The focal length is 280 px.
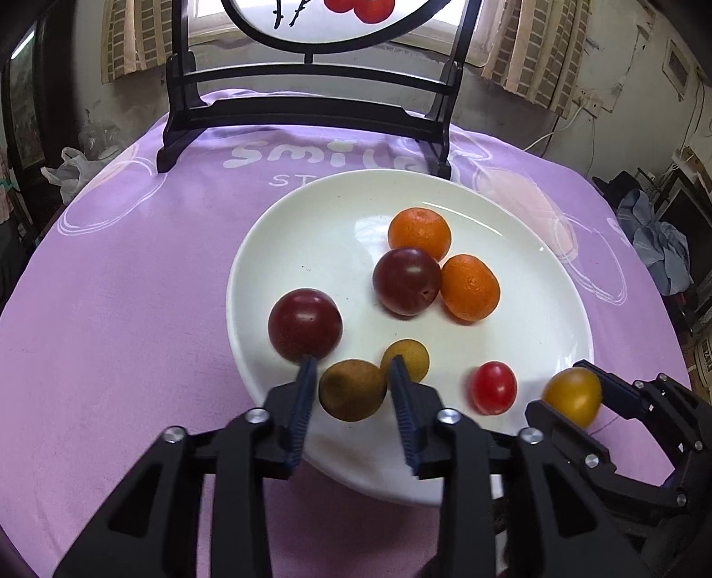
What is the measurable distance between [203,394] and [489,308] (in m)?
0.18

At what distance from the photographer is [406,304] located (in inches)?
6.31

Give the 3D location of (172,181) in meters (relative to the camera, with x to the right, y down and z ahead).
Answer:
(-0.199, -0.119, 0.242)

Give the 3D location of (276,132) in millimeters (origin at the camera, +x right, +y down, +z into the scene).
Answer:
(-102, -206, 314)

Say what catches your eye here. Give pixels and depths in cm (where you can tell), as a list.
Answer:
- brownish-yellow fruit (352, 389): 11.9 cm
- white plate (310, 233): 20.5 cm
- small yellow-green fruit (408, 358)
- red cherry tomato (492, 387): 13.3 cm

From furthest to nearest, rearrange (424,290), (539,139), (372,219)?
(539,139) → (372,219) → (424,290)

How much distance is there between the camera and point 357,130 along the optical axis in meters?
0.31

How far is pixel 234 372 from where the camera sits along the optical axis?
0.470 ft

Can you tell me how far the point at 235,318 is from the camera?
0.13m

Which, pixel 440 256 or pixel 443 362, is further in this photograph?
pixel 440 256

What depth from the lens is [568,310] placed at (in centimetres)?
17.8

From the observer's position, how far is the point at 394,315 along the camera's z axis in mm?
178

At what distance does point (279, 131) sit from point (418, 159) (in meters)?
0.18

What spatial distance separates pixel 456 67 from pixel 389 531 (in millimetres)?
409

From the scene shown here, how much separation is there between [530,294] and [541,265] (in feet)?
0.10

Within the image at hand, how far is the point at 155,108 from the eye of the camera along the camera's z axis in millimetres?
693

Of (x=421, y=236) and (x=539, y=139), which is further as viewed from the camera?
(x=539, y=139)

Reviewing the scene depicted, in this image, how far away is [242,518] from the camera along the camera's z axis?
4.0 centimetres
